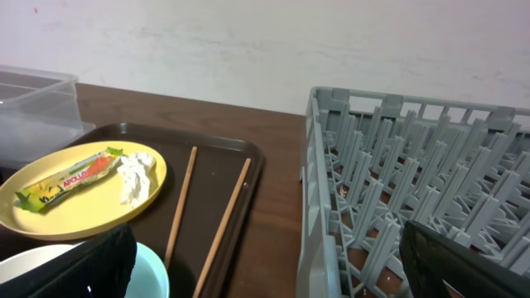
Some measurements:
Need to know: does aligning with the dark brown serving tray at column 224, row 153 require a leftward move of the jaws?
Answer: yes
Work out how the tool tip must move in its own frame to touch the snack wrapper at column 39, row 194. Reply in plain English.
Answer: In the end effector's own frame, reaching the snack wrapper at column 39, row 194 takes a move of 26.6 cm to the left, 11.0 cm down and 19.0 cm forward.
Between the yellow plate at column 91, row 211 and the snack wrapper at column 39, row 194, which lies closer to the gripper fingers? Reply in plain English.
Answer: Go with the yellow plate.
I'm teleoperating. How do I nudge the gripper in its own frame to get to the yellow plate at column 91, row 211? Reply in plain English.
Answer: The fingertips will meet the yellow plate at column 91, row 211 after a gripper-frame move of 20.1 cm to the left, 12.6 cm down and 17.9 cm forward.
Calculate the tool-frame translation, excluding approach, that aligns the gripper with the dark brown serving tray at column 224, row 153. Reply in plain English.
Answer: It's 6.6 cm to the left and 12.2 cm down in the gripper's frame.
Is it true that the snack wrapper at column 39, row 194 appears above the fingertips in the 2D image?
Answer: Yes.
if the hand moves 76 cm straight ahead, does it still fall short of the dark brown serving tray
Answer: no
